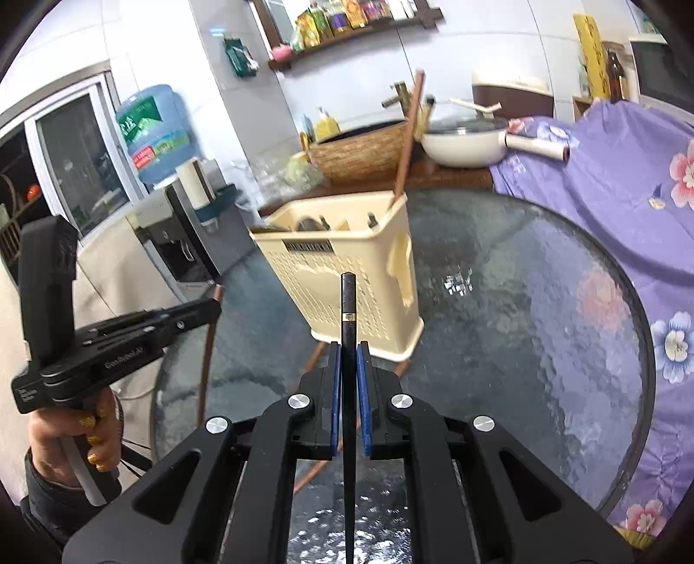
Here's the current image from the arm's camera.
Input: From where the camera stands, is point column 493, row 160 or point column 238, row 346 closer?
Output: Point column 238, row 346
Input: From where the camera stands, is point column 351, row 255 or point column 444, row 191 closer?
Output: Point column 351, row 255
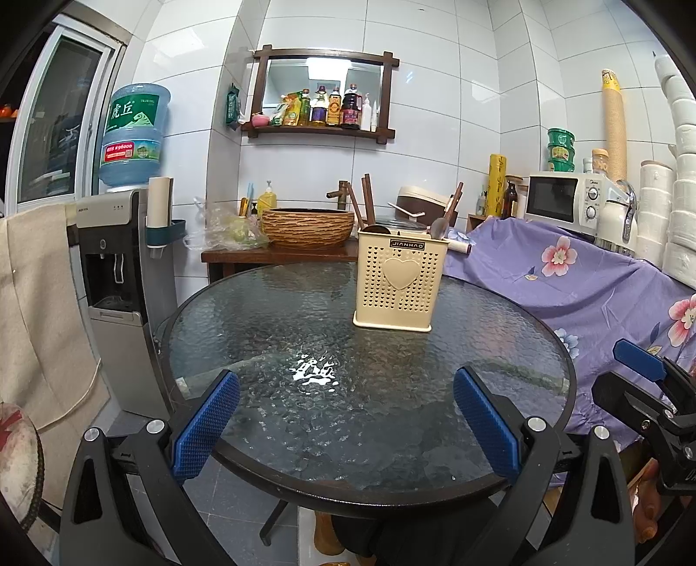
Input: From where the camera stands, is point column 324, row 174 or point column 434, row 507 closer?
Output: Point column 434, row 507
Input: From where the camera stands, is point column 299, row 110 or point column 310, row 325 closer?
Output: Point column 310, row 325
